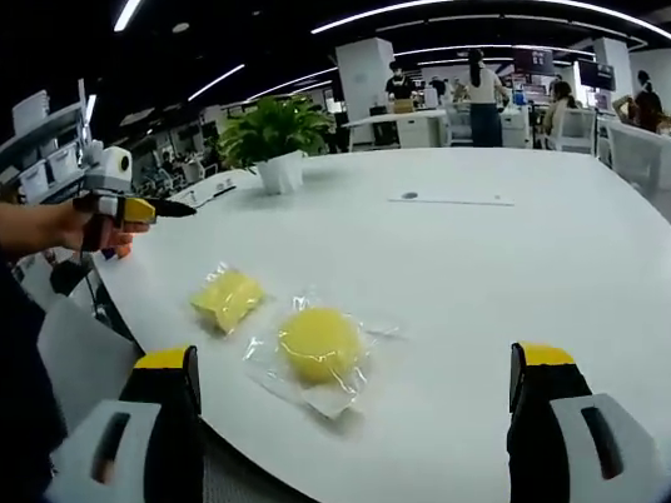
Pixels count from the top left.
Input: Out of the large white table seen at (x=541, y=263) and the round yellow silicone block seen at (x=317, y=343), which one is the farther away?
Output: The large white table.
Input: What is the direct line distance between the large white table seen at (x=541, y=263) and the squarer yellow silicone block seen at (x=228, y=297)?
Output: 0.455 metres.
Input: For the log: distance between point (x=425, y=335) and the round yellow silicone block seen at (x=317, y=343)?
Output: 0.118 metres.
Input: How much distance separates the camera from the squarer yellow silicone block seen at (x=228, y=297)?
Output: 0.349 metres.
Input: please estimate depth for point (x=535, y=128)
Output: 2.325 metres.
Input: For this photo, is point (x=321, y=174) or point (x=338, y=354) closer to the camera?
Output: Point (x=338, y=354).
